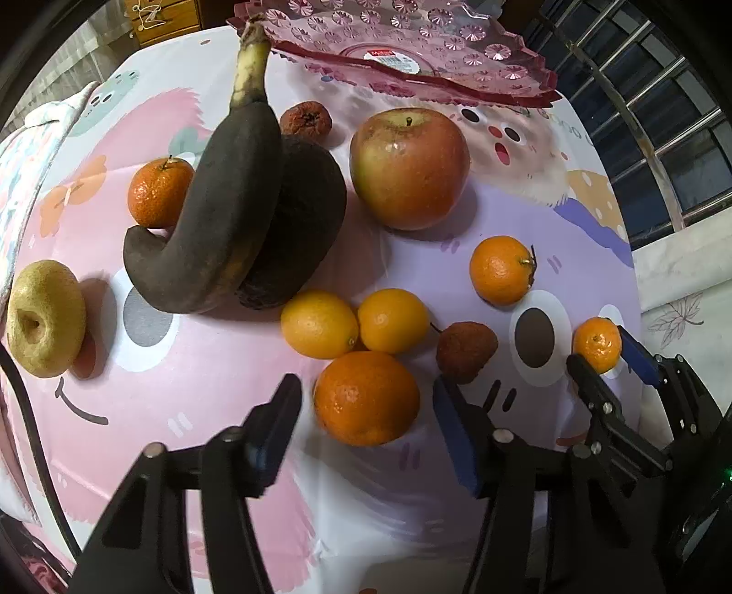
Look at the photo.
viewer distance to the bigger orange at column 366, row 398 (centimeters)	10.7
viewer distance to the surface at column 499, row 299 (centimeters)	14.5
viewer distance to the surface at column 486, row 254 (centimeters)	14.2
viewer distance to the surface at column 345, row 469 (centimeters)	13.2
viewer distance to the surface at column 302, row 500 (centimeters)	12.6
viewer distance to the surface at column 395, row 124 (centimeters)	11.2
